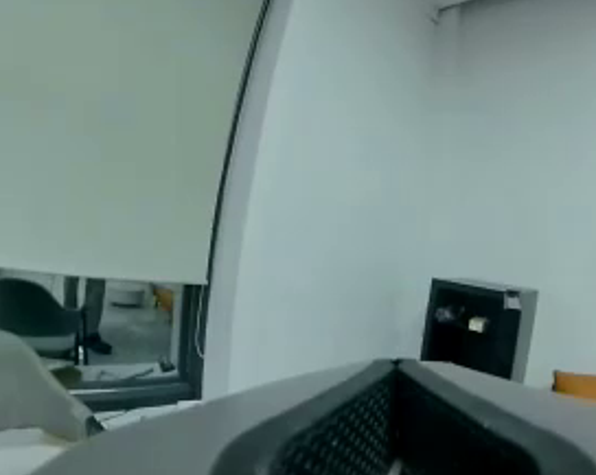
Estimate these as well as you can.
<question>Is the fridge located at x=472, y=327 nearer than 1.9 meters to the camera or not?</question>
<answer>yes</answer>
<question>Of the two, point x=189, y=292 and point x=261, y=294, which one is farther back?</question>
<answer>point x=189, y=292</answer>
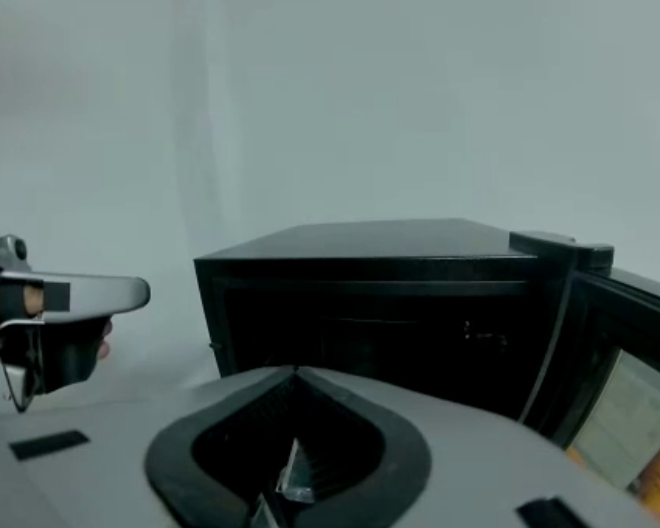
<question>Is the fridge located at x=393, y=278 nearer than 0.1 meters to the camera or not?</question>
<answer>no</answer>
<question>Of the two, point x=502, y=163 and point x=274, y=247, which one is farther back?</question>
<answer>point x=502, y=163</answer>
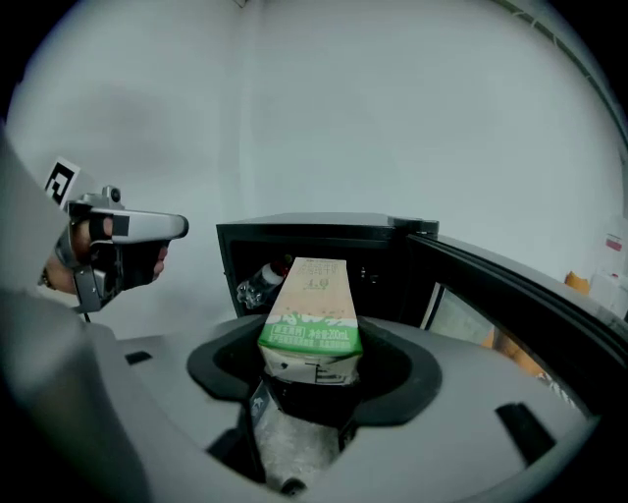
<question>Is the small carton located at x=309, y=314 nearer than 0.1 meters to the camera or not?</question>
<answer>yes</answer>
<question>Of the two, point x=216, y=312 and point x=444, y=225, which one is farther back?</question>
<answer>point x=216, y=312</answer>
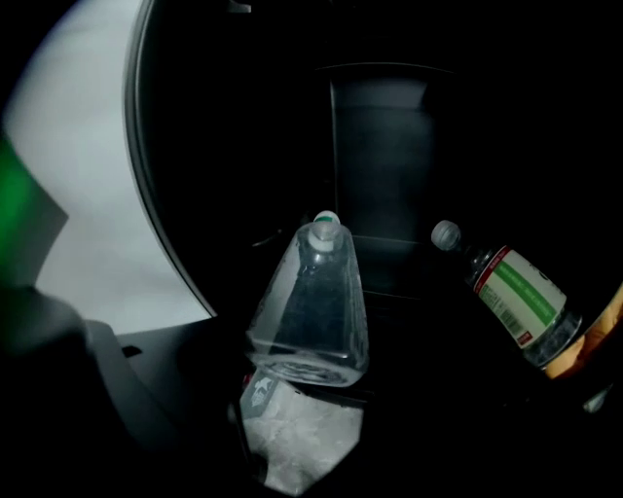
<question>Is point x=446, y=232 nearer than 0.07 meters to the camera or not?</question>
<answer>no</answer>
